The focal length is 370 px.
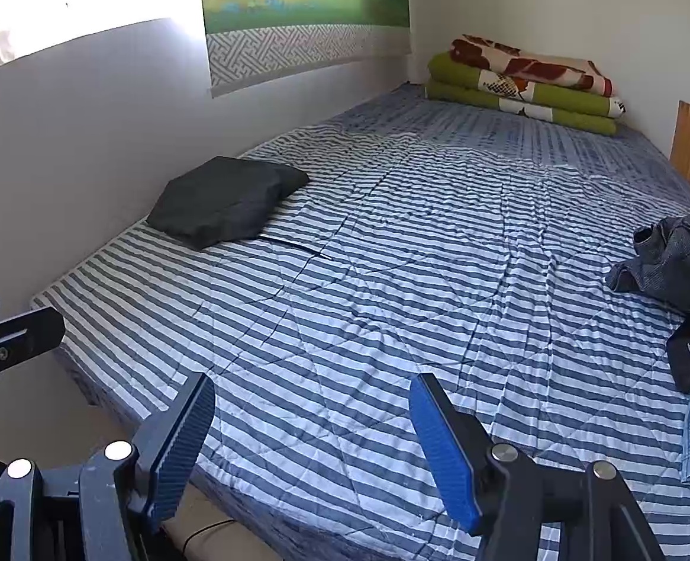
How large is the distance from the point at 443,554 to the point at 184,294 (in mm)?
429

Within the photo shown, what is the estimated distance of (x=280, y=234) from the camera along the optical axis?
22.55 inches

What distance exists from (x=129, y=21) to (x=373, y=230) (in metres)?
0.63

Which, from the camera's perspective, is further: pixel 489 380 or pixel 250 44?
pixel 250 44

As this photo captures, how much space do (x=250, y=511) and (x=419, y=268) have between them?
0.35 metres

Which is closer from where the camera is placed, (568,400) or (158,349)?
(568,400)

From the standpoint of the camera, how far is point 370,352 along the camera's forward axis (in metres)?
0.38

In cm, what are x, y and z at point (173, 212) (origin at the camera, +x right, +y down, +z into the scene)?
(-30.8, -12.3, 61.2)

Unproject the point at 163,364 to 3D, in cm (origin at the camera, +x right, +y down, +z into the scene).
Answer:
(-20.1, 9.5, 37.0)

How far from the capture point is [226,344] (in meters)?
0.39

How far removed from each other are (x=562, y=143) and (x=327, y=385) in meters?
1.11

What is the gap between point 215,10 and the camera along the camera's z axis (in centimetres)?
67.7

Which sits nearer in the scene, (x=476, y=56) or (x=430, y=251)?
(x=430, y=251)

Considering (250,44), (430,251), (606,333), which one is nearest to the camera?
(606,333)

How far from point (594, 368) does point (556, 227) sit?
305mm

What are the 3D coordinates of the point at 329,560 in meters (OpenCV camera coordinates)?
(-0.007, 0.247, 0.260)

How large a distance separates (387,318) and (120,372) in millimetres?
313

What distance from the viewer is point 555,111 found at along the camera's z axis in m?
1.28

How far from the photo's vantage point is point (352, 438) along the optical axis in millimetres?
298

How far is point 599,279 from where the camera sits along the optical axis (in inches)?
17.63

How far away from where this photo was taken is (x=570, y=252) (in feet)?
1.63

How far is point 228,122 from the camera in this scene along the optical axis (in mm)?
842

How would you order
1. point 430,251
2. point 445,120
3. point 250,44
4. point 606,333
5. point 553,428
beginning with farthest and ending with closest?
1. point 445,120
2. point 250,44
3. point 430,251
4. point 606,333
5. point 553,428
